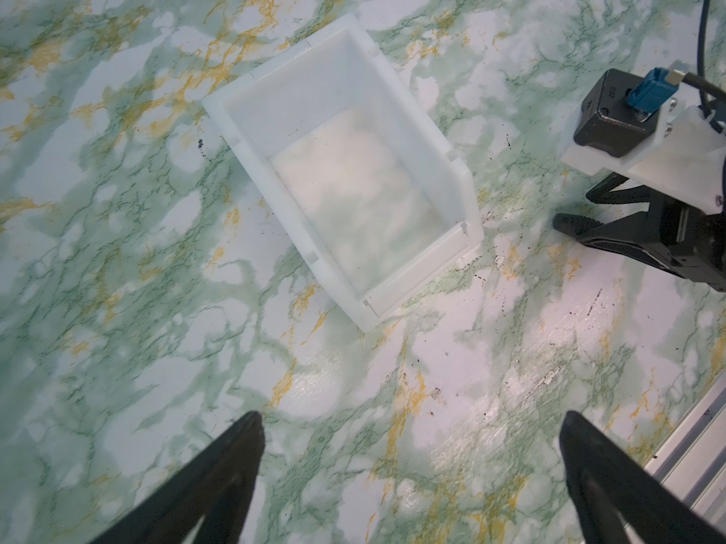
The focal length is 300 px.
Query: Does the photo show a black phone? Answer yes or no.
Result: No.
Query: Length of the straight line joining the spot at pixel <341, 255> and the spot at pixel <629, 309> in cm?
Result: 26.6
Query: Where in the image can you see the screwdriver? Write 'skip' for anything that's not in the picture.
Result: skip
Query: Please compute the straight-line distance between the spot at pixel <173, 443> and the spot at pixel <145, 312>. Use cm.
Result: 9.9
